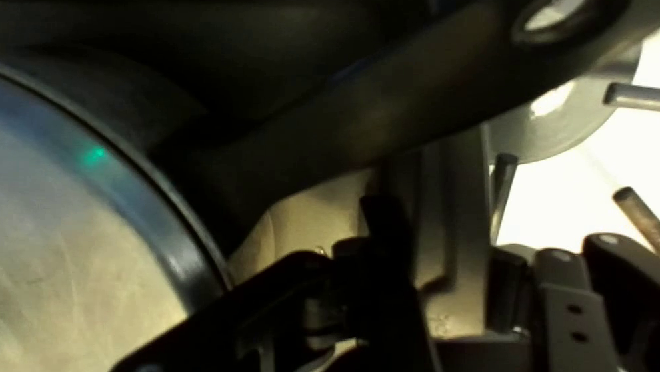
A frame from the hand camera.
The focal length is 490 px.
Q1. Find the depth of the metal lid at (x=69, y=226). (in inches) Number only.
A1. 4.2

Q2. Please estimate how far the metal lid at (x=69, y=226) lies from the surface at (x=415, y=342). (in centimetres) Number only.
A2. 7.7

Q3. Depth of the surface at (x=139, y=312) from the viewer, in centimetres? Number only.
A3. 11.4

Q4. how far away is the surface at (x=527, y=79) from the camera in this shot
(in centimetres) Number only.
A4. 8.3

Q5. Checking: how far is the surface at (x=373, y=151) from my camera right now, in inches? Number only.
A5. 3.8

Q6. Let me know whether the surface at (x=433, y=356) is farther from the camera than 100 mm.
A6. no

